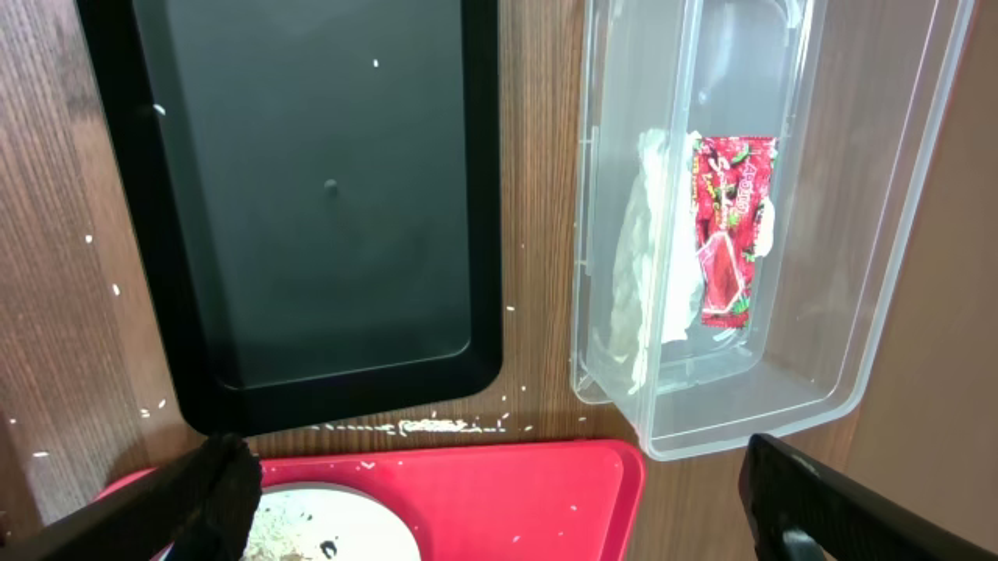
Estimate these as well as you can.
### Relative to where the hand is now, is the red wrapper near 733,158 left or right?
right

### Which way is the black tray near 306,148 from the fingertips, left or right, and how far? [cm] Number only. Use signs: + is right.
-11.0

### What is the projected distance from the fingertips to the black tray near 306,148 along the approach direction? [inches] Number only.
8.6

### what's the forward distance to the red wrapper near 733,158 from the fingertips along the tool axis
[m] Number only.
0.267

